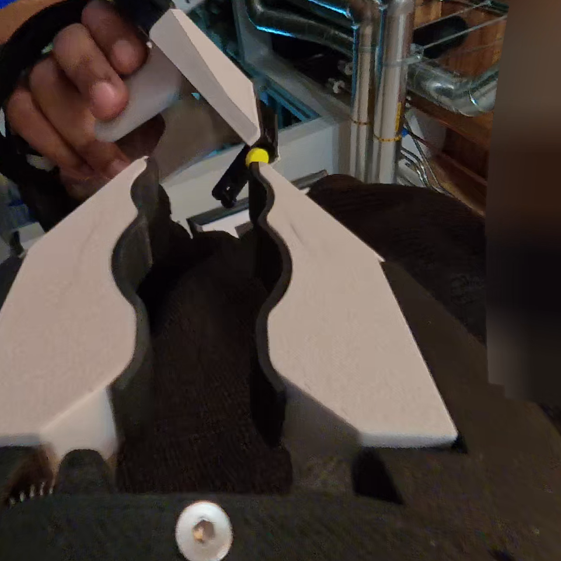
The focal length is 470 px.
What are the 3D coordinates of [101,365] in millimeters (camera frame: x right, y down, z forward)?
(-28, 13, 72)

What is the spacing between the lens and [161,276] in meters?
0.36

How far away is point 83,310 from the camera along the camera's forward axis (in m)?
0.08

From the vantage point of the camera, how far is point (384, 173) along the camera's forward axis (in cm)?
322.4

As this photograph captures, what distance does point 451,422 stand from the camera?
7.3cm

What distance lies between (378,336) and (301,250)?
2.5 centimetres

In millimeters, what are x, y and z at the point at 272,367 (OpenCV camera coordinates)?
(-2, 13, 75)

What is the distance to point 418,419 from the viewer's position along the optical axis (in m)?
0.07

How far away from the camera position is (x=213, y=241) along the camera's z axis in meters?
0.40

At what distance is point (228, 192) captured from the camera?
15.9cm

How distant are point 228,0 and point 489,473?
5290mm

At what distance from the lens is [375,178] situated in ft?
10.69

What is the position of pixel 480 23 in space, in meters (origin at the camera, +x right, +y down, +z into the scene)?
(1.191, -1.578, 2.851)

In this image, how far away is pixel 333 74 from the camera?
12.096 feet
